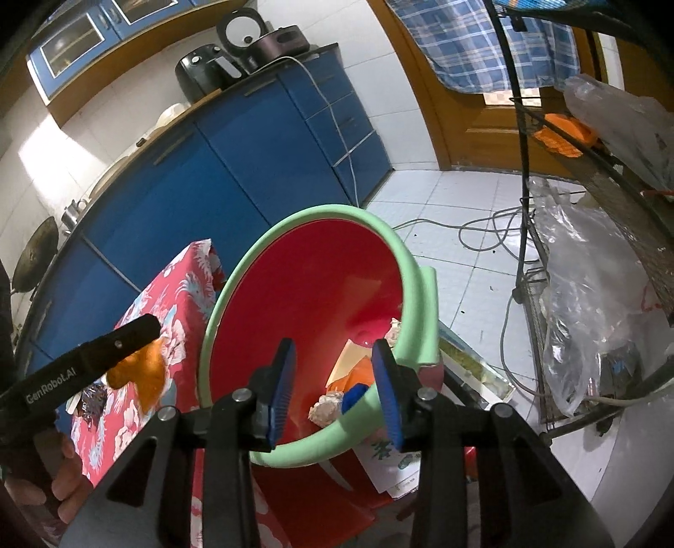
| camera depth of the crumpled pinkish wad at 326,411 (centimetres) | 31.1 |
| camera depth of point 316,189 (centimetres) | 100.2 |
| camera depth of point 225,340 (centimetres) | 28.7 |
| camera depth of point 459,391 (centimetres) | 31.6 |
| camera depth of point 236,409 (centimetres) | 6.9 |
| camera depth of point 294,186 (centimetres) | 92.5 |
